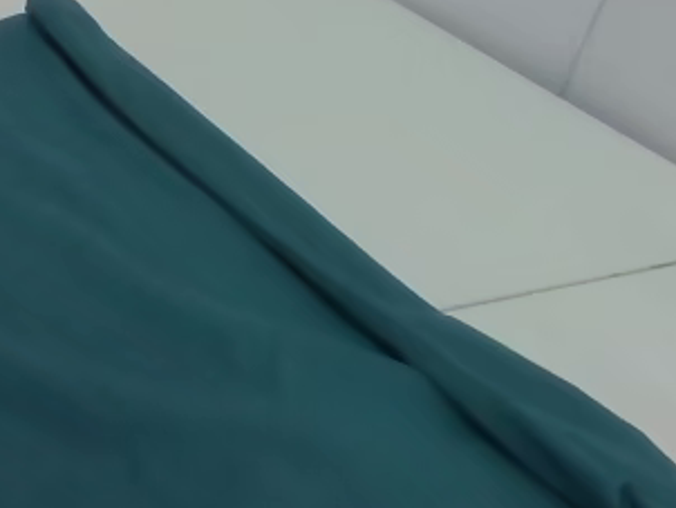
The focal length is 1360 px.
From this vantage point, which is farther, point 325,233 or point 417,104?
point 417,104

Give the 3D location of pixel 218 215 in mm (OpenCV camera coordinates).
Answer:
(-52, -17, 591)

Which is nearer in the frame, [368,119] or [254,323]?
[254,323]

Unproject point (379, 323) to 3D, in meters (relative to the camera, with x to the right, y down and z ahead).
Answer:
(0.016, 0.028, 0.546)

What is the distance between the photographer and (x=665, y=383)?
0.604 meters

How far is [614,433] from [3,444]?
0.240m

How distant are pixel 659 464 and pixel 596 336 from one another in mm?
109

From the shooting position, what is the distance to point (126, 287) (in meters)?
0.507

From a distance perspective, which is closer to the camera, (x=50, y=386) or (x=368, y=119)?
(x=50, y=386)

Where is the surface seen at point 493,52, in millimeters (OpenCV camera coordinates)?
(113, -147, 1006)

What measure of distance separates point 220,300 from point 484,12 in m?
0.545

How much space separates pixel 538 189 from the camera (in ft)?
2.557

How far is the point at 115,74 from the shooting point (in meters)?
0.678

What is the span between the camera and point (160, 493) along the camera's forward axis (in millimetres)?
403

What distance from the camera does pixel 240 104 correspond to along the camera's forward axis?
2.413ft

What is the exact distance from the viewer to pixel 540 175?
0.801 metres

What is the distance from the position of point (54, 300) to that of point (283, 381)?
86mm

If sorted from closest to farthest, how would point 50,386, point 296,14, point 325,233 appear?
point 50,386 < point 325,233 < point 296,14

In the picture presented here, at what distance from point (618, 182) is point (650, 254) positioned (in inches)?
4.12

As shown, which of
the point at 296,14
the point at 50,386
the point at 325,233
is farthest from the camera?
the point at 296,14

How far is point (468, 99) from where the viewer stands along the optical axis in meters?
0.886

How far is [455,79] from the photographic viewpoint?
3.009 feet

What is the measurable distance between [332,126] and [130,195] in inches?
7.89
